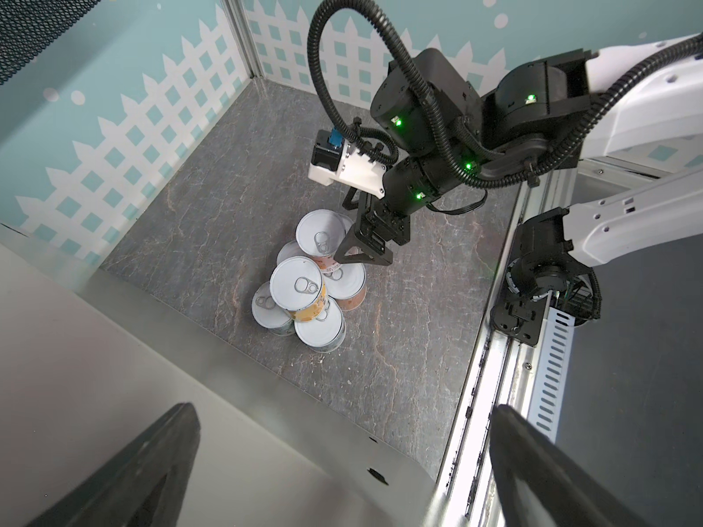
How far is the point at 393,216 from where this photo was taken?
0.354 metres

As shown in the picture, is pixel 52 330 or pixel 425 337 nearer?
pixel 52 330

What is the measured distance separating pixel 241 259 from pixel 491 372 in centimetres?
47.1

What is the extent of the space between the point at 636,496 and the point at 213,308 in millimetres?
666

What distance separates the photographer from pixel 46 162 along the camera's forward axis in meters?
0.474

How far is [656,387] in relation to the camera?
450 mm

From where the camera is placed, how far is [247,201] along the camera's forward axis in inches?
24.27

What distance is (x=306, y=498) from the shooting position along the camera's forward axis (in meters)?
0.128

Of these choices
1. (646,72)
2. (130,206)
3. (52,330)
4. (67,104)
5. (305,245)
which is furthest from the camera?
(130,206)

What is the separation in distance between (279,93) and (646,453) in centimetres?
93.4

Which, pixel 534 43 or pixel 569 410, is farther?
pixel 534 43

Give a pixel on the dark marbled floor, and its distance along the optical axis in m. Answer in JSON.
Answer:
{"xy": [232, 182], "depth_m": 0.639}

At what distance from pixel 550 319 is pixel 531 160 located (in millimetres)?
341

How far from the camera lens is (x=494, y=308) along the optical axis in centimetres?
50.0

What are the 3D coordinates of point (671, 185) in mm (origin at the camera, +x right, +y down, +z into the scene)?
(324, -74, 309)

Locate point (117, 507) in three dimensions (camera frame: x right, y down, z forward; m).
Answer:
(-0.051, 0.050, 0.064)

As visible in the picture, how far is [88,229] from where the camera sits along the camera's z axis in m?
0.571

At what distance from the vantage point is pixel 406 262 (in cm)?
54.5

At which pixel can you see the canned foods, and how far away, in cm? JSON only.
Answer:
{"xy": [309, 279], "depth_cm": 41.1}
